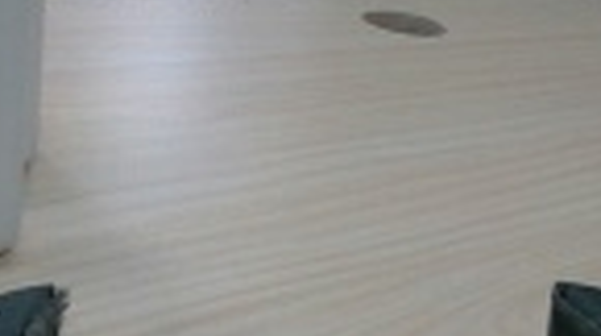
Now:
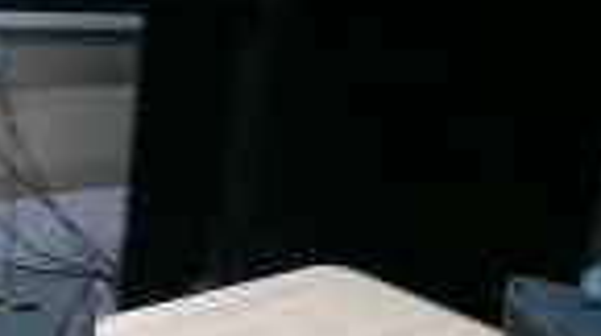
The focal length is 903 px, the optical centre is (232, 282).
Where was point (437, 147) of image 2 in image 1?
out of view
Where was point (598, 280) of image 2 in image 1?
moved
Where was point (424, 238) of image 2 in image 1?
out of view
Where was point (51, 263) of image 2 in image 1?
hidden
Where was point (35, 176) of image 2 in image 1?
out of view
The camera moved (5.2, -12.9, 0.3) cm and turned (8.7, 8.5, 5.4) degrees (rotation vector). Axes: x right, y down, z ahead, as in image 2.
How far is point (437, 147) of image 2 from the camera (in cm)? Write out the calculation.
Same point in image 1: out of view, so can't triangulate
Depth by eye ≈ 137.0 cm
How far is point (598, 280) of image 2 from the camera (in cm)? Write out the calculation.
Same point in image 1: it moved, so can't triangulate
Depth by eye ≈ 22.1 cm
